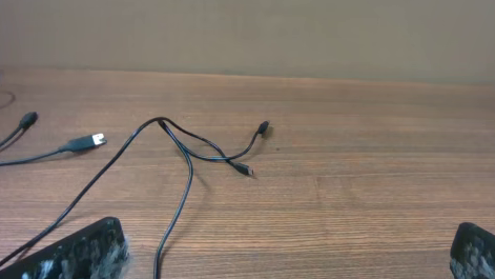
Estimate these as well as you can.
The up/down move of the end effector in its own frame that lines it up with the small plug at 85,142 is 13 centimetres down.
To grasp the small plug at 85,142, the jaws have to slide left.
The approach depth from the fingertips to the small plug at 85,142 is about 28 centimetres.
